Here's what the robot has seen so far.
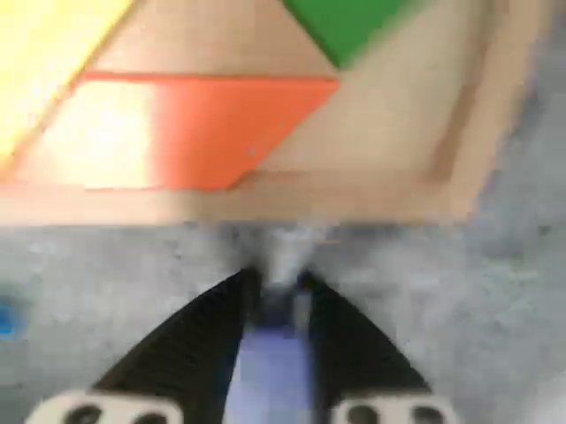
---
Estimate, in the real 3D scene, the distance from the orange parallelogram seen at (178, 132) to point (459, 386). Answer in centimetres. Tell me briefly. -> 16.2 centimetres
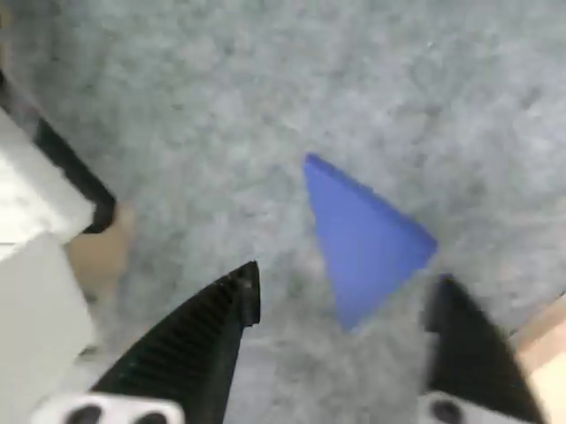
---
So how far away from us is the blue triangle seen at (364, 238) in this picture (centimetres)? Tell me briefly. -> I'd estimate 14.2 centimetres.
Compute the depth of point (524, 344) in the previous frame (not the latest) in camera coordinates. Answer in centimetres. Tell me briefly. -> About 15.4 centimetres.
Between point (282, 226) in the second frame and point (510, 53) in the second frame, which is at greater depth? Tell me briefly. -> I think point (282, 226) in the second frame.
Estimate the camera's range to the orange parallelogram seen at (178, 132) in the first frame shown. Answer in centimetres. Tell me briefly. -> Roughly 8.1 centimetres.
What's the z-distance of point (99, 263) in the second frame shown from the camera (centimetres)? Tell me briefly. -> Estimated at 17.8 centimetres.
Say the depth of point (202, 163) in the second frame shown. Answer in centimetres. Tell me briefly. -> The depth is 14.2 centimetres.
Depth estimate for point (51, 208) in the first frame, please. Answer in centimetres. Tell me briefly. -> Around 9.1 centimetres.
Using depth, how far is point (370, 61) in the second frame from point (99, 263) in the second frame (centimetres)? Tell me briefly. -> ~13.9 centimetres
